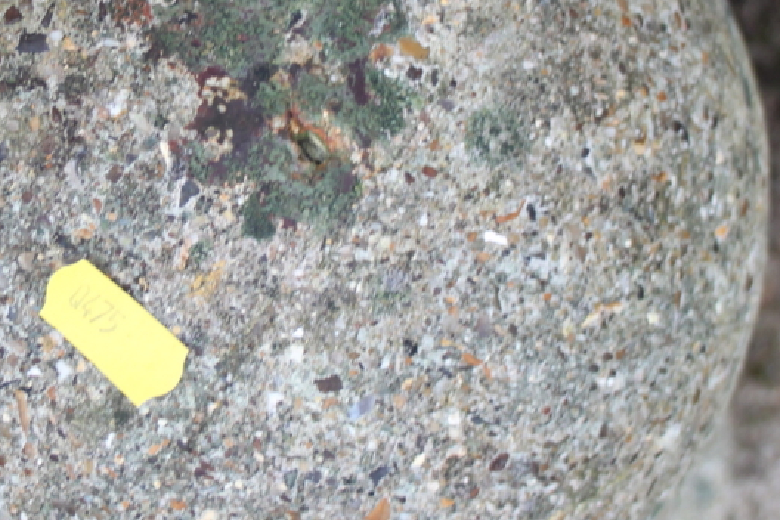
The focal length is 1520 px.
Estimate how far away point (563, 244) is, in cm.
23.9
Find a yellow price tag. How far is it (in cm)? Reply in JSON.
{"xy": [114, 333], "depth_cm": 23.2}
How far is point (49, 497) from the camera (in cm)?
24.3
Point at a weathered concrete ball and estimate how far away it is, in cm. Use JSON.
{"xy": [265, 192], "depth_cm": 23.2}
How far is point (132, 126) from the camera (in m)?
0.233
